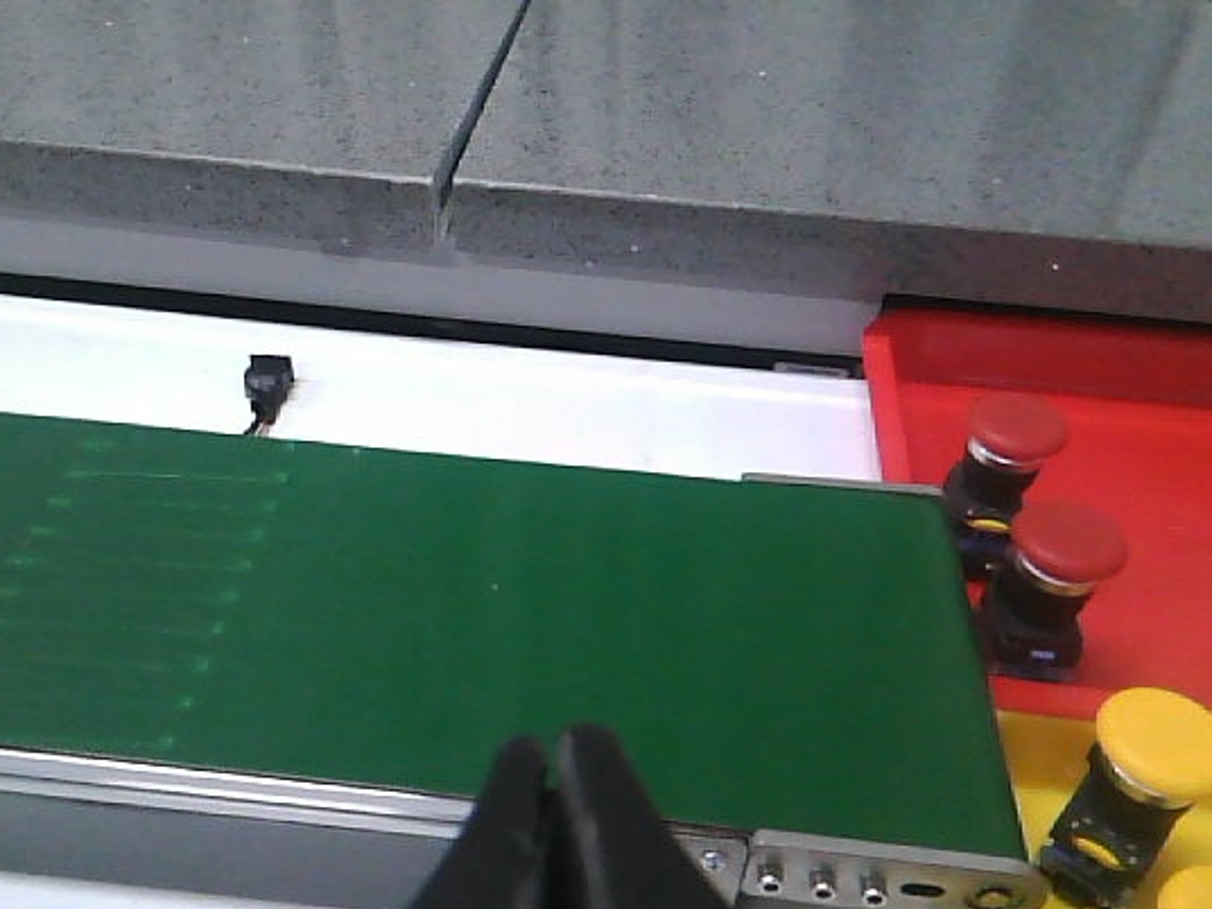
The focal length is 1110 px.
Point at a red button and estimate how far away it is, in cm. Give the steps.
Position in the image: (1066, 541)
Endpoints: (1014, 542), (1124, 542)
Span in the image = 1124 - 1014 = 110 px
Actual span ~ 3.6 cm
Distance = focal length * actual span / span in the image = 1110 * 3.6 / 110 = 36.3 cm
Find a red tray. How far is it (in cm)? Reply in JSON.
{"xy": [1167, 408], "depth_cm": 56.8}
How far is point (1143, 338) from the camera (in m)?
0.55
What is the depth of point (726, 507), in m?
0.41
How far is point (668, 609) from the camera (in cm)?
37.1
